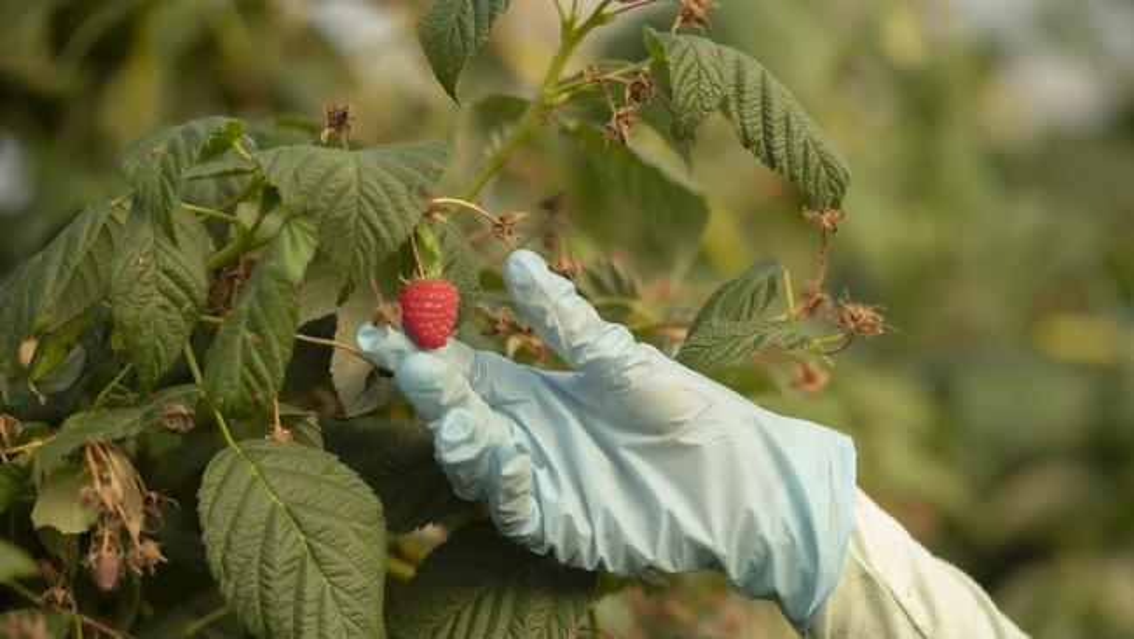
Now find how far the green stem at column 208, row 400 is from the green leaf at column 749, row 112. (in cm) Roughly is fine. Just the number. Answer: 20
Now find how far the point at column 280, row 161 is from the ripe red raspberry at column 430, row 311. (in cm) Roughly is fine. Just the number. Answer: 7
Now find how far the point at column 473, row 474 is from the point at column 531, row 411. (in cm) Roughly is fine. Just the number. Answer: 4
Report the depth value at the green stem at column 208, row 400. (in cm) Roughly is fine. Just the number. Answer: 72
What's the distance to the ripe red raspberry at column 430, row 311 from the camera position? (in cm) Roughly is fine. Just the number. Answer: 73
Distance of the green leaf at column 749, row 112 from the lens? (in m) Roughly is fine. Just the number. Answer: 0.77
